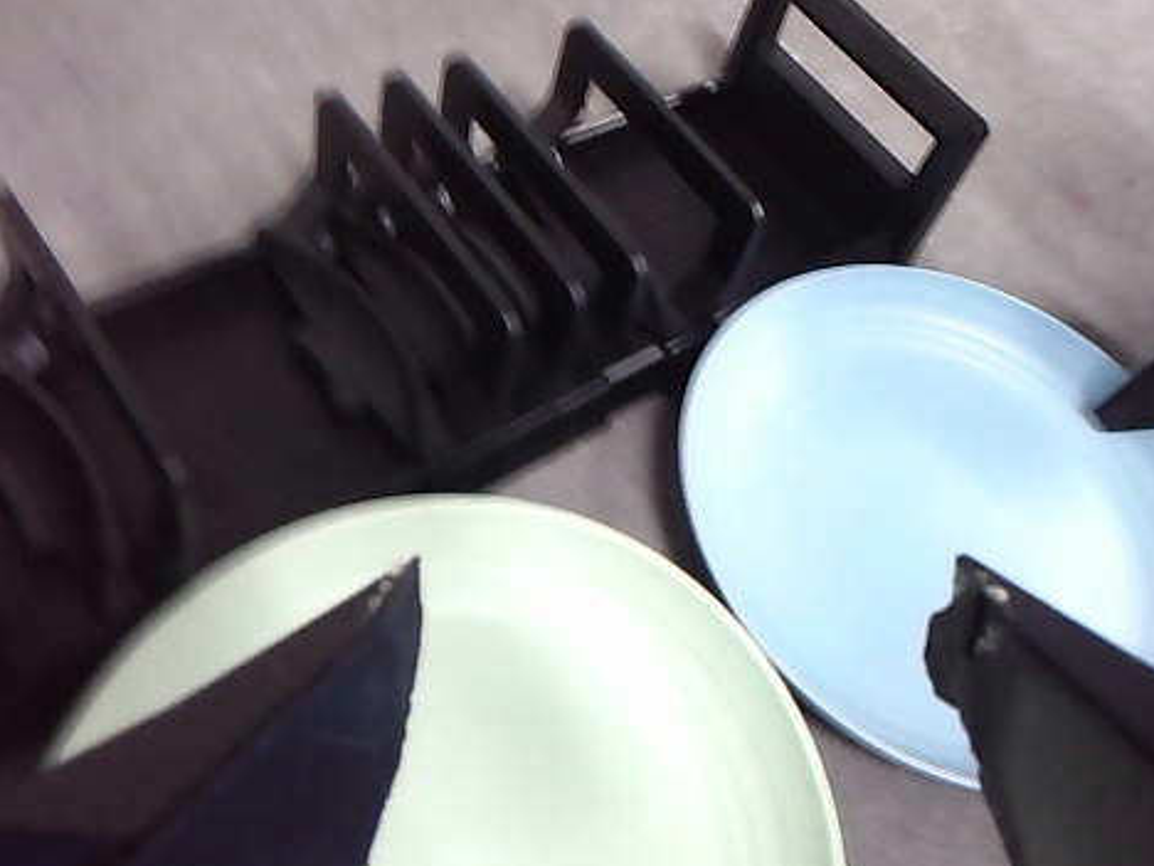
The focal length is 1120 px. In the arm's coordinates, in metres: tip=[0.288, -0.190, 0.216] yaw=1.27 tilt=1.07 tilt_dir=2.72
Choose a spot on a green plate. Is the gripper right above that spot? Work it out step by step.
Green plate: at (494, 738)
Where the gripper would land: below the image
Offset right in the image ≈ -0.013 m
Offset up in the image ≈ 0.061 m
Image right, in the arm's axes = (cos(yaw), sin(yaw)) = (cos(1.27), sin(1.27)) = (0.296, 0.955)
Image up, in the arm's axes = (-sin(yaw), cos(yaw)) = (-0.955, 0.296)
Move = offset right · image right + offset up · image up = -0.013 · (0.296, 0.955) + 0.061 · (-0.955, 0.296) = (-0.062, 0.006) m
Target = tip + move = (0.288, -0.190) + (-0.062, 0.006) = (0.226, -0.184) m
Length of the move = √((-0.062)² + 0.006²) = 0.062 m
Lined up (within 0.02 m)? 0.062 ≥ 0.02, so no
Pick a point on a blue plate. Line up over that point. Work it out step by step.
Blue plate: at (950, 507)
Where the gripper would land: below the image
Offset right in the image ≈ 0.141 m
Offset up in the image ≈ 0.158 m
Image right, in the arm's axes = (cos(yaw), sin(yaw)) = (cos(1.27), sin(1.27)) = (0.296, 0.955)
Image up, in the arm's axes = (-sin(yaw), cos(yaw)) = (-0.955, 0.296)
Move = offset right · image right + offset up · image up = 0.141 · (0.296, 0.955) + 0.158 · (-0.955, 0.296) = (-0.109, 0.181) m
Target = tip + move = (0.288, -0.190) + (-0.109, 0.181) = (0.179, -0.009) m
Length of the move = √((-0.109)² + 0.181²) = 0.211 m
Already lined up (within 0.02 m)? 0.211 ≥ 0.02, so no
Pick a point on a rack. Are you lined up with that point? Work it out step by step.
Rack: at (494, 272)
Where the gripper would land: below the image
Offset right in the image ≈ -0.030 m
Offset up in the image ≈ 0.175 m
Image right, in the arm's axes = (cos(yaw), sin(yaw)) = (cos(1.27), sin(1.27)) = (0.296, 0.955)
Image up, in the arm's axes = (-sin(yaw), cos(yaw)) = (-0.955, 0.296)
Move = offset right · image right + offset up · image up = -0.030 · (0.296, 0.955) + 0.175 · (-0.955, 0.296) = (-0.176, 0.023) m
Target = tip + move = (0.288, -0.190) + (-0.176, 0.023) = (0.112, -0.167) m
Length of the move = √((-0.176)² + 0.023²) = 0.177 m
Lined up (within 0.02 m)? 0.177 ≥ 0.02, so no
